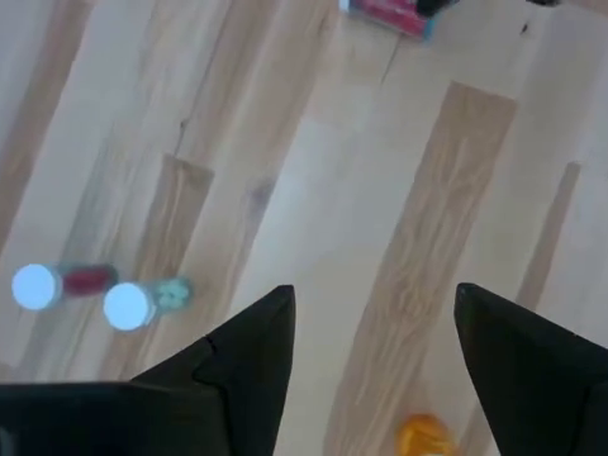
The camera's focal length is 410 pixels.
Was the camera aimed too far right to have the white cap at (128,308) centred?
A) no
B) yes

B) yes

Suppose the image is mirrored so that its top and bottom trade places. Is the white cap at (128,308) then on the right or left side?
A) right
B) left

B) left

